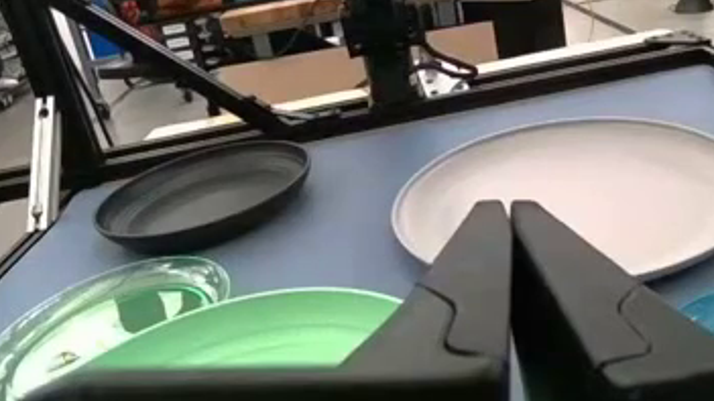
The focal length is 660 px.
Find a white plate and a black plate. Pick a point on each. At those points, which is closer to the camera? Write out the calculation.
White plate: at (641, 182), depth: about 50.7 cm
Black plate: at (202, 196), depth: about 63.9 cm
Comparison: 50.7 < 63.9
Answer: white plate
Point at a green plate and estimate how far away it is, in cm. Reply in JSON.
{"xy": [302, 326], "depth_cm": 38.7}
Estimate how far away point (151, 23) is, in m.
2.02
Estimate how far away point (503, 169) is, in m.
0.56
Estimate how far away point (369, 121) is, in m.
0.75
